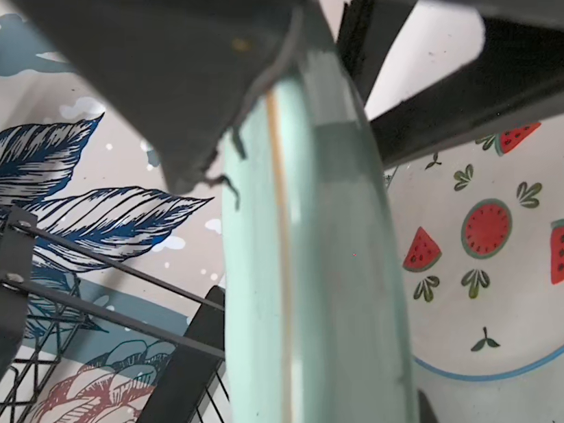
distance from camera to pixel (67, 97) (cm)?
Estimated at 55.8 centimetres.

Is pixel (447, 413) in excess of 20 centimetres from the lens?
Yep.

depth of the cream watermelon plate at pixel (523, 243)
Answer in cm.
Roughly 27.2 centimetres from the viewpoint.

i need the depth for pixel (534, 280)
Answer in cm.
About 25.8 centimetres.

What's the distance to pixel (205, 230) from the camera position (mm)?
Close to 651 millimetres.

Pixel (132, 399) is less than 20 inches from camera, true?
Nope.

